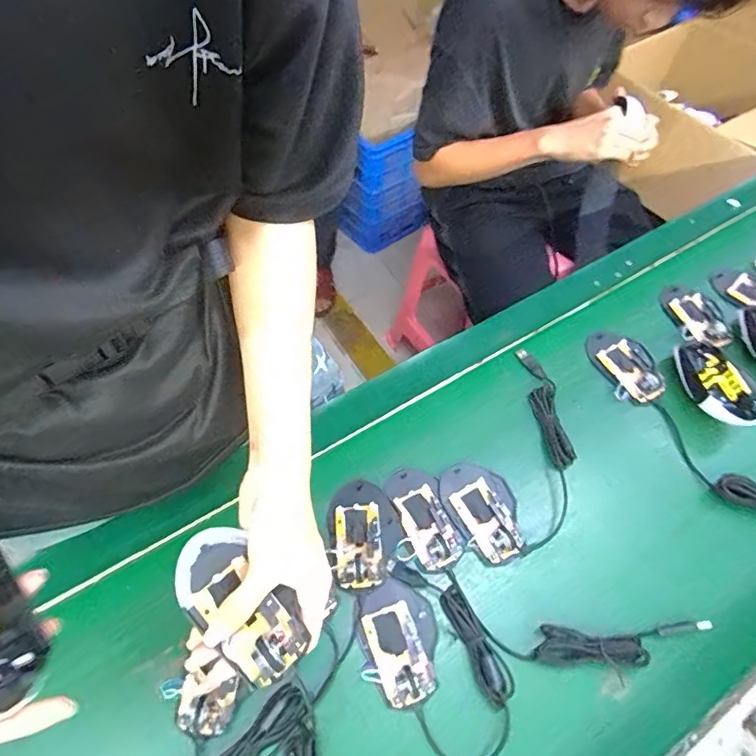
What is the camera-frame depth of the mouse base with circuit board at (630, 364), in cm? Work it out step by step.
Edges: (601, 333), (654, 403)
True span across the line of sight ≈ 10.9 cm
Apparent span = sqrt((654 - 601)^2 + (403 - 333)^2) = 88 px
Focal length ≈ 500 px
Distance = focal length * true span / apparent span = 500 * 10.9 / 88 = 61.9 cm
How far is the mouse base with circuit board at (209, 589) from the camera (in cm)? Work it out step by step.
Edges: (188, 541), (293, 665)
True span across the line of sight ≈ 11.5 cm
Apparent span = sqrt((293 - 188)^2 + (665 - 541)^2) = 162 px
Distance = focal length * true span / apparent span = 500 * 11.5 / 162 = 35.5 cm
